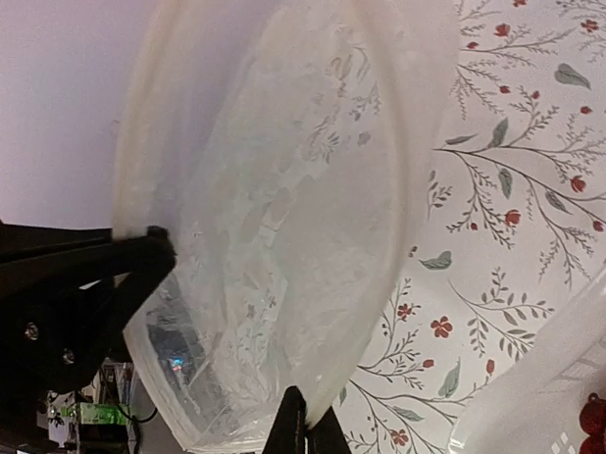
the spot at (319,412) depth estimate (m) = 0.075
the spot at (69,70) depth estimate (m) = 0.477
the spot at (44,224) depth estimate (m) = 0.563
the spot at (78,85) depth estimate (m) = 0.502
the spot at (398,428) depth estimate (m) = 0.224
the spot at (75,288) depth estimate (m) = 0.095
